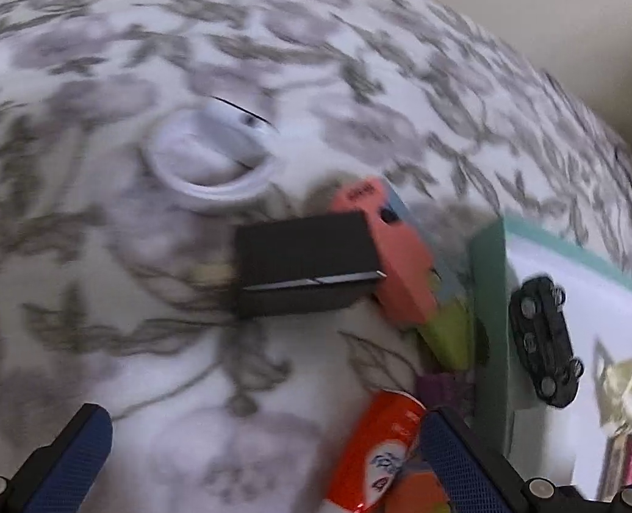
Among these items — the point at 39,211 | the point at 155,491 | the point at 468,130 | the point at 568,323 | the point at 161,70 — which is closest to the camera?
the point at 155,491

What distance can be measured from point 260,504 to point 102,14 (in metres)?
0.309

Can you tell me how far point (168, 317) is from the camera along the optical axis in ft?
0.455

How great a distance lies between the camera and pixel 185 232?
0.155m

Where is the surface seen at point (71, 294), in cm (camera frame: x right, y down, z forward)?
(-9.9, 1.4, 12.8)

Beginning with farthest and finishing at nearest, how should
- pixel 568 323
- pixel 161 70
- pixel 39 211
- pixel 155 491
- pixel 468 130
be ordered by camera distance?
pixel 468 130 > pixel 568 323 > pixel 161 70 > pixel 39 211 > pixel 155 491

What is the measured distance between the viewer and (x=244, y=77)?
0.202 meters

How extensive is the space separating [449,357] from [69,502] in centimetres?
15.9

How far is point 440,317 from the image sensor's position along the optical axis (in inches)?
6.51

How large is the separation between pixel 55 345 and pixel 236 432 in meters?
0.081

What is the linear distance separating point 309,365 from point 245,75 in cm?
16.6

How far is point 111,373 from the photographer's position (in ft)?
0.404

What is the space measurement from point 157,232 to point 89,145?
0.208 ft

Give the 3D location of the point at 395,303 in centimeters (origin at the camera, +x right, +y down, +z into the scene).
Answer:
(3.5, 2.0, 15.9)

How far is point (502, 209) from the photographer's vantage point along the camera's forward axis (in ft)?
0.751

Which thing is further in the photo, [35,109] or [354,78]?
[354,78]

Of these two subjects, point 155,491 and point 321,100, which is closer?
point 155,491

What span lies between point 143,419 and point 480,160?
9.94 inches

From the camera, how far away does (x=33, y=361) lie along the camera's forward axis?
0.113m

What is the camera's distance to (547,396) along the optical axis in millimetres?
162

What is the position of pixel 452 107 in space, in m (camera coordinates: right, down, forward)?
(0.105, -0.113, 0.254)

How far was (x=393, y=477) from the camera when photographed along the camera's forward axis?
0.418 ft

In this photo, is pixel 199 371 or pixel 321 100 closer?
pixel 199 371
